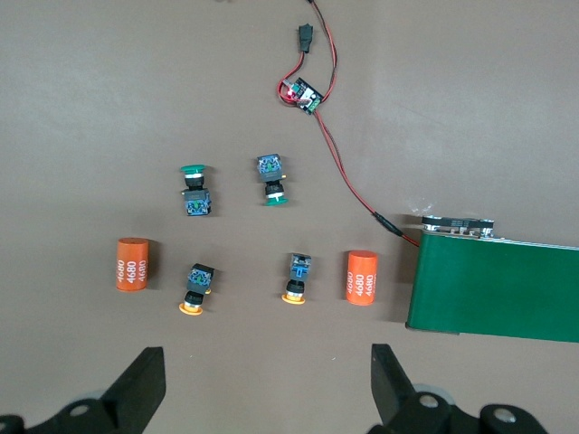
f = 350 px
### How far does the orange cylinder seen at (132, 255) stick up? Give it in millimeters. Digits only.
42

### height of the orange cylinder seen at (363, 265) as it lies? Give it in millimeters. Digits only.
44

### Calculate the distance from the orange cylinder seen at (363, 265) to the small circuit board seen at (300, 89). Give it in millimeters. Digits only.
289

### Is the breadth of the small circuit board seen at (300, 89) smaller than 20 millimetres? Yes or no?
no

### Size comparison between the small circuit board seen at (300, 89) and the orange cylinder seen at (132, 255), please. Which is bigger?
orange cylinder

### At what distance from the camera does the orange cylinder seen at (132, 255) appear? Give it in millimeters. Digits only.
548

